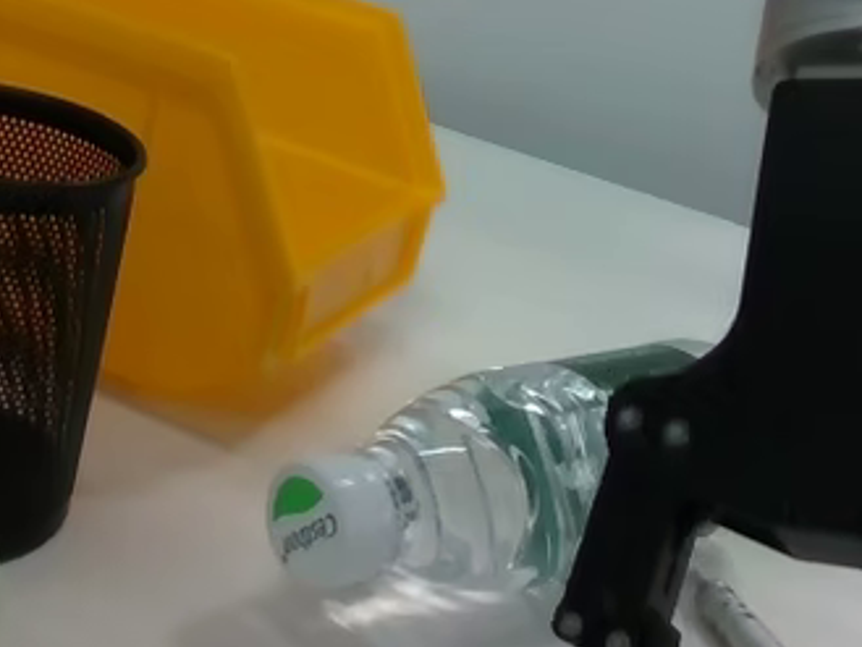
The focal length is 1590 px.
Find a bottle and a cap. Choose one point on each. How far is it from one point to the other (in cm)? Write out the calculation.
Bottle: at (467, 496), depth ≈ 41.0 cm
Cap: at (334, 530), depth ≈ 39.0 cm
Gap in the image plane ≈ 3.5 cm
Depth gap = 41.0 - 39.0 = 2.0 cm
Total distance = √(gap in the image plane² + depth gap²) = √(3.5² + 2.0²) = 4.0 cm
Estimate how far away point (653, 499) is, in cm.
28.9
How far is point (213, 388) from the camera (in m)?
0.50
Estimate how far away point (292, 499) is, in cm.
39.9
